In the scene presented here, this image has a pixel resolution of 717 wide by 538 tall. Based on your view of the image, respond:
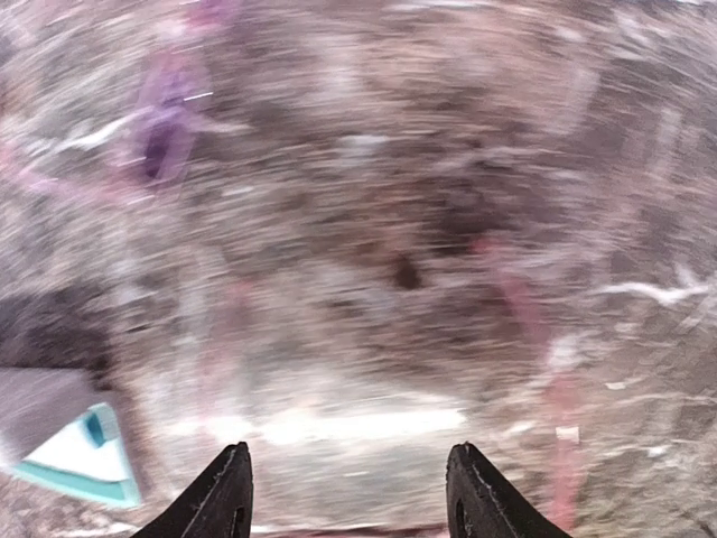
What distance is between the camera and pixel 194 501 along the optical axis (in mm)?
64

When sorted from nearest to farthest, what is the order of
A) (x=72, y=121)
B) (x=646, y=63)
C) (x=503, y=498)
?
(x=503, y=498)
(x=646, y=63)
(x=72, y=121)

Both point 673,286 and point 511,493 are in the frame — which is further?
point 673,286

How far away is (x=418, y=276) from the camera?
0.153m

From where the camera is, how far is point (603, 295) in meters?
0.145

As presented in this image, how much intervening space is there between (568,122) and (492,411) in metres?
0.132

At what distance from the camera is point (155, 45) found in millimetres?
160

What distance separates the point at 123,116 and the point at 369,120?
0.125m

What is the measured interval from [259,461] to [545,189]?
17.8 centimetres

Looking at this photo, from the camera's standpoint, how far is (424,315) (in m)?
0.154

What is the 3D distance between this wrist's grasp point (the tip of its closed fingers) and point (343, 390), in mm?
65

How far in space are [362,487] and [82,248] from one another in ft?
0.608

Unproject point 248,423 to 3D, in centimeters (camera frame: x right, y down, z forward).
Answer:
(-4.6, 7.1, 16.4)

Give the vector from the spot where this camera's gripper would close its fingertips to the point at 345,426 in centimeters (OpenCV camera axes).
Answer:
(-0.1, 1.7, 6.6)

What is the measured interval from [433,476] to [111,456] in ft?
0.566

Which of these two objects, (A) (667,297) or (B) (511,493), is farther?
(A) (667,297)

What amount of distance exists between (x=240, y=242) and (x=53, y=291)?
4.88 inches

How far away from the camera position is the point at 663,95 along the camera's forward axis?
0.442ft

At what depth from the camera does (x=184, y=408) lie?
167 millimetres

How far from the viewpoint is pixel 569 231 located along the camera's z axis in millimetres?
145

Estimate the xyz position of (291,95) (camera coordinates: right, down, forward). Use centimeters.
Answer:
(-2.4, -7.5, 15.4)

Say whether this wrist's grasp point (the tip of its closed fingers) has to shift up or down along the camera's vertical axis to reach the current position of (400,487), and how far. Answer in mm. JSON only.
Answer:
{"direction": "down", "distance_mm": 49}

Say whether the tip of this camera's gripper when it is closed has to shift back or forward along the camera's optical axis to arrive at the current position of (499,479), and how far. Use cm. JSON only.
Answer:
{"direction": "back", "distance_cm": 2.2}

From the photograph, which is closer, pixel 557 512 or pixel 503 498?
pixel 503 498

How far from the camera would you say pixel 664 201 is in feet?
0.455

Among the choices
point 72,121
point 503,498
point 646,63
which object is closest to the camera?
point 503,498

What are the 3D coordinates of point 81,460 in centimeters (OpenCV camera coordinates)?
(-16.1, 11.5, 17.4)
